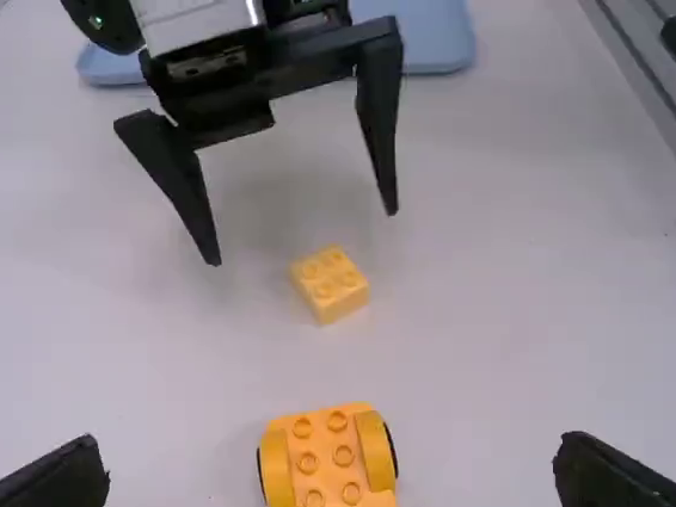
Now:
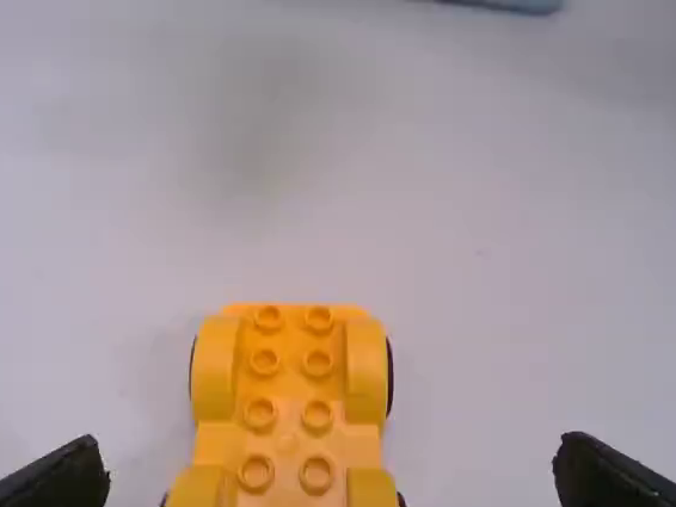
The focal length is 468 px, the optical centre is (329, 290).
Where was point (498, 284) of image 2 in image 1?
[463, 347]
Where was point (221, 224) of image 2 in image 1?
[244, 341]
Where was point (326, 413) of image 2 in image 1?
[357, 489]
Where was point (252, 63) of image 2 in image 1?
[228, 178]
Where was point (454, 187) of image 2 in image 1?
[415, 266]
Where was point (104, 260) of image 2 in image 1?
[163, 393]
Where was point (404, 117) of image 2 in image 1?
[364, 206]
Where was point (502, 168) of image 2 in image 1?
[449, 240]
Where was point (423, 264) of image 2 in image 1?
[404, 342]
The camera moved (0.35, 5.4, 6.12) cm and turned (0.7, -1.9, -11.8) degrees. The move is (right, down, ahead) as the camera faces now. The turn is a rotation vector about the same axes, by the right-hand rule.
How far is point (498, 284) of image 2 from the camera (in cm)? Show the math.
Same point in image 1: (463, 347)
Lens distortion: small
Without the rotation = (463, 347) rotated by (-0.7, 1.9, 11.8) degrees = (465, 381)
Disparity in y = 381 - 284 = 97 px
Pixels from centre = 381 - 290 = 91 px
Depth = (focal length · move down - pixels from centre · move ahead) / disparity = (468 · 5.4 - 91 · 6.12) / 97 = (2527.2 - 556.92) / 97 = 1970.28 / 97 = 20.3 cm
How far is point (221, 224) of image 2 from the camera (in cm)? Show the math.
Same point in image 1: (244, 341)
Lens distortion: small
Without the rotation = (244, 341) rotated by (-0.7, 1.9, 11.8) degrees = (251, 330)
Disparity in y = 330 - 224 = 106 px
Pixels from centre = 330 - 290 = 40 px
Depth = (focal length · move down - pixels from centre · move ahead) / disparity = (468 · 5.4 - 40 · 6.12) / 106 = (2527.2 - 244.8) / 106 = 2282.4 / 106 = 21.5 cm
